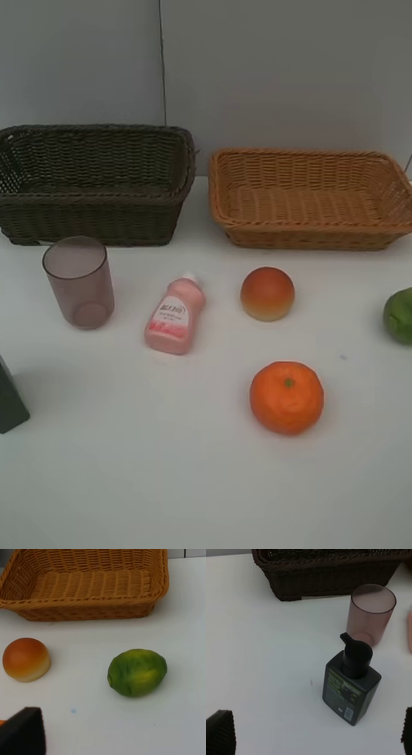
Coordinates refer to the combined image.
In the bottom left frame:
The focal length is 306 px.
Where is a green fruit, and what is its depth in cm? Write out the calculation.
Position in the image: (137, 672)
Edge pixels: (107, 673), (165, 673)
Apparent size = 165 - 107 = 58 px
Actual size ~ 7.9 cm
Depth = focal length * actual size / apparent size = 306 * 7.9 / 58 = 41.7 cm
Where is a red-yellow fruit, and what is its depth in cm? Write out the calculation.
Position in the image: (26, 659)
Edge pixels: (26, 637), (26, 682)
Apparent size = 682 - 637 = 45 px
Actual size ~ 6.6 cm
Depth = focal length * actual size / apparent size = 306 * 6.6 / 45 = 44.9 cm
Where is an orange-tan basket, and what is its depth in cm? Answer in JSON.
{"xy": [81, 581], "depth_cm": 62.5}
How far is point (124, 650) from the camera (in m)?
0.50
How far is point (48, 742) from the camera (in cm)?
40.0
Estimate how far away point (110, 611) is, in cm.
51.9
